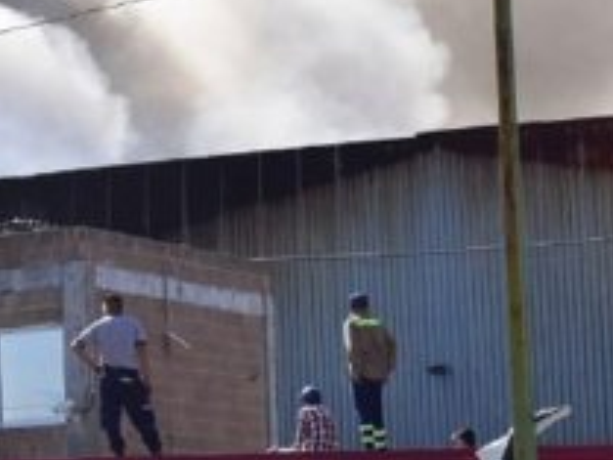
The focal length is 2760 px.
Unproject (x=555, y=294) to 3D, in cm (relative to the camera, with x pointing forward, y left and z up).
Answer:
(4809, -429, -112)

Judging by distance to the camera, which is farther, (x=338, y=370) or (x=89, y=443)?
(x=338, y=370)

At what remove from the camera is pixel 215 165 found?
49.5 metres

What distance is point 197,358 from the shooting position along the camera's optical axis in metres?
33.5

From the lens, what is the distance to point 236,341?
34.5m

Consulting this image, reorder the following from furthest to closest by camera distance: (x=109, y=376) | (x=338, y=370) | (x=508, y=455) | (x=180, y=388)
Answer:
(x=338, y=370), (x=180, y=388), (x=109, y=376), (x=508, y=455)

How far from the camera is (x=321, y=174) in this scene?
48664 mm

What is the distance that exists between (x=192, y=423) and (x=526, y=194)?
53.8 feet

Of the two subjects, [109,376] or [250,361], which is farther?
[250,361]

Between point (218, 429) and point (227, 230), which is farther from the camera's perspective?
point (227, 230)

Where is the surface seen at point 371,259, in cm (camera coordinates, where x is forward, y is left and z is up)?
(4840, -112, -51)

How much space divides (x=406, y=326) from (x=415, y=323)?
0.55 ft

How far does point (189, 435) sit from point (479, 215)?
1602 centimetres

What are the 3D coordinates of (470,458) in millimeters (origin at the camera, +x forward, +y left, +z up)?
(22972, -1355, -1892)

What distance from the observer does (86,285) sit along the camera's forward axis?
3133 centimetres

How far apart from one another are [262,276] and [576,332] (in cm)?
1337

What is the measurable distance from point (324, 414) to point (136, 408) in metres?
2.59

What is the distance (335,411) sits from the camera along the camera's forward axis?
4864 centimetres

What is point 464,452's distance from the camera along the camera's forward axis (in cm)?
2305

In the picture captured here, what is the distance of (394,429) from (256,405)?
45.0 feet

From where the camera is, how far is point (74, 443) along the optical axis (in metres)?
31.0

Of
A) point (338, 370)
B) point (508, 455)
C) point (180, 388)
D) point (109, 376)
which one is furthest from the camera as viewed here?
point (338, 370)

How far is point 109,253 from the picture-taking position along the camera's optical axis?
105 ft
